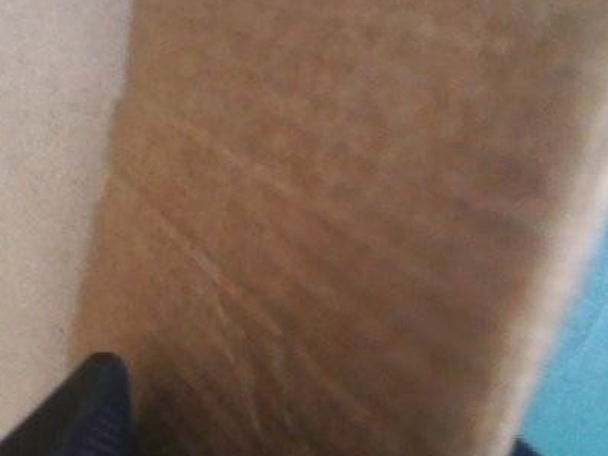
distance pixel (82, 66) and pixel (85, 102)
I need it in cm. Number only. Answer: 0.8
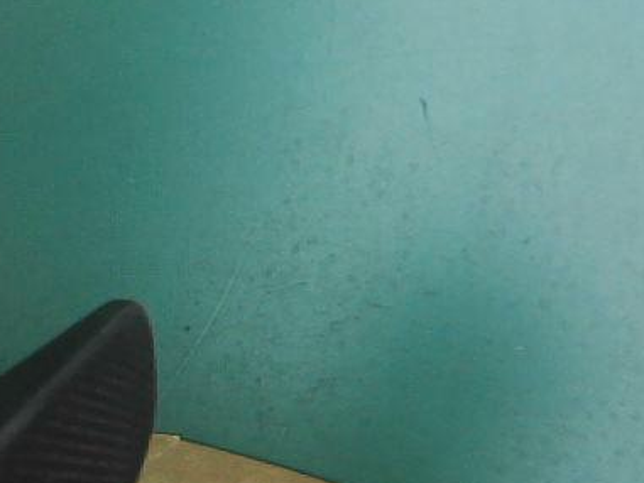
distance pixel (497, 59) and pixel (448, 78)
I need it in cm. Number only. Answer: 2.0
